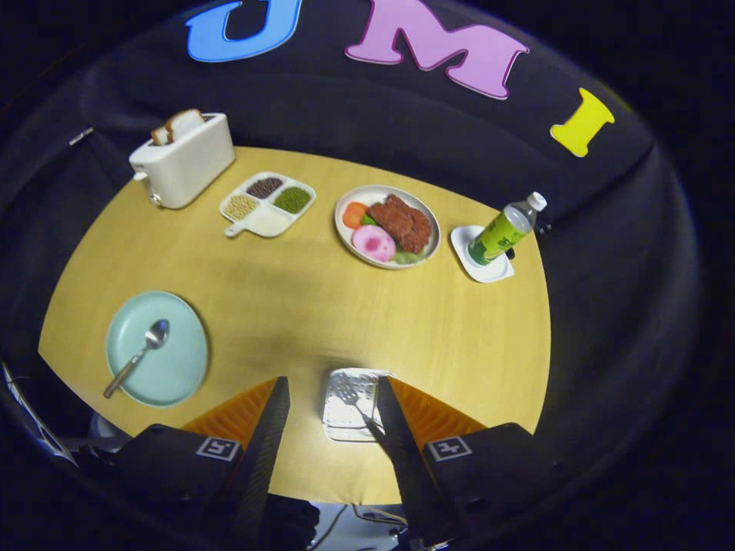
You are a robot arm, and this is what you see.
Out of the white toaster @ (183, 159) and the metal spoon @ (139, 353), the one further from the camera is the white toaster.
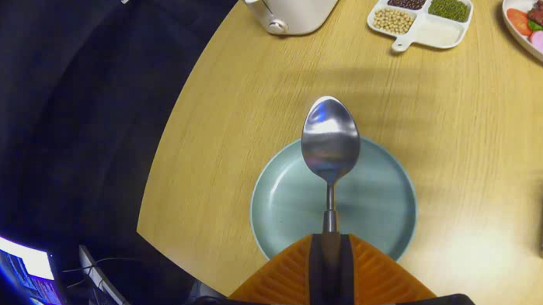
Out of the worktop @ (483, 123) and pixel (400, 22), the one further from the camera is pixel (400, 22).
